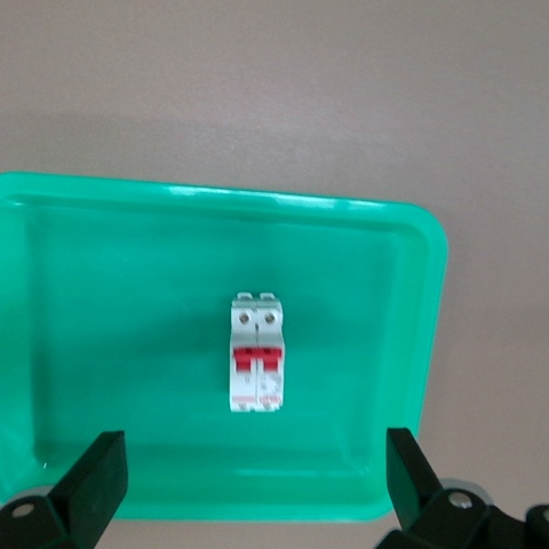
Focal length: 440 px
* **left or right from the fingertips to the green tray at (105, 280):** left
* **wrist image vertical delta from the tool axis to the green tray (centimetres; count up as positive):** 4
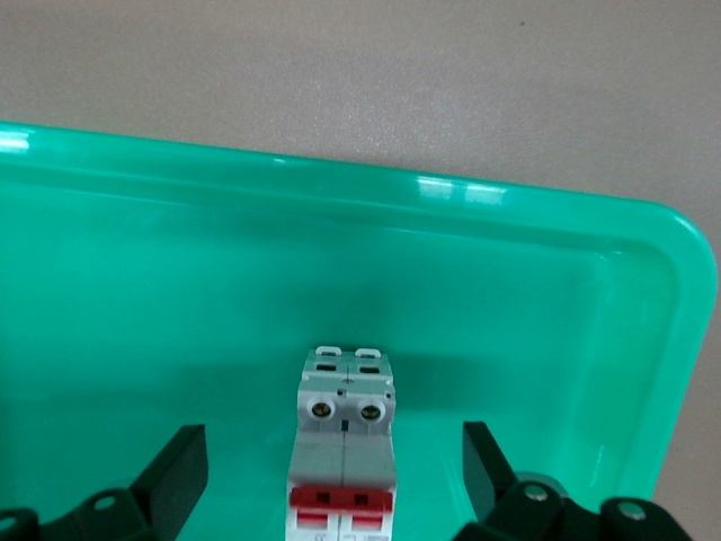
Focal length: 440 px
* **left or right from the fingertips to the green tray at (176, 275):** left
* **wrist image vertical delta from the tool axis to the green tray (centimetres; positive means up):** 6
